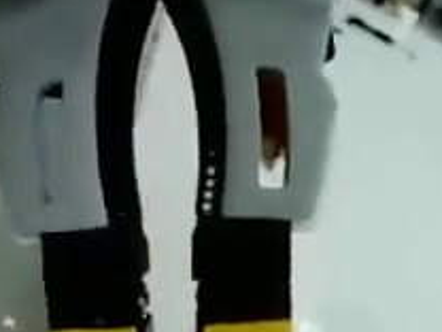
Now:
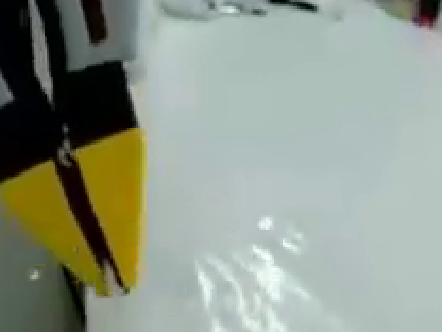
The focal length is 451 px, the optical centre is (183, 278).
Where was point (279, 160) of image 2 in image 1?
[324, 205]
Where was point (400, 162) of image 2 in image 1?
[440, 237]
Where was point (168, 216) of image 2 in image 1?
hidden
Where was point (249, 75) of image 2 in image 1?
hidden
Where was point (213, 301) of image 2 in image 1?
out of view
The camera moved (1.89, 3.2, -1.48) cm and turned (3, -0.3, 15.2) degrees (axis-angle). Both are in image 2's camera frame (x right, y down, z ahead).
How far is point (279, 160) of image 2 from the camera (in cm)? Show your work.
In image 1: (324, 205)
Lens distortion: too large to triangulate
Depth ≈ 38.3 cm
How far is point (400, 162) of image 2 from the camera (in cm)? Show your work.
In image 1: (440, 237)
Lens distortion: too large to triangulate
Depth ≈ 41.6 cm
